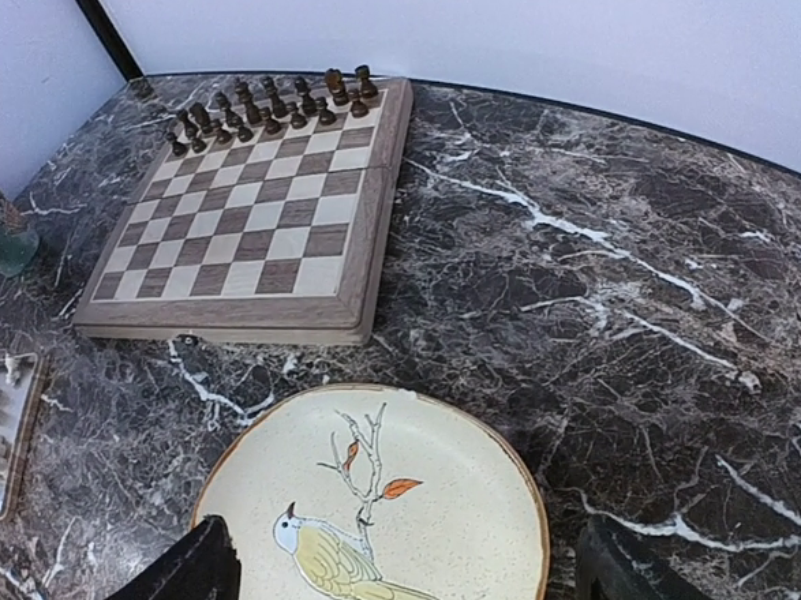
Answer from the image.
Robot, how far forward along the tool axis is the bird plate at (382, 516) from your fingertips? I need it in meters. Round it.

0.10 m

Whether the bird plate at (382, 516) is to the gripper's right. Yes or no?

No

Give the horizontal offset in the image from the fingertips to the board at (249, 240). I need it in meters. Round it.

0.12 m left

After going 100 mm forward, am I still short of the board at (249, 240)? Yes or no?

Yes

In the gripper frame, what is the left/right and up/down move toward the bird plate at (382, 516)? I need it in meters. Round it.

0.01 m left; 0.12 m down

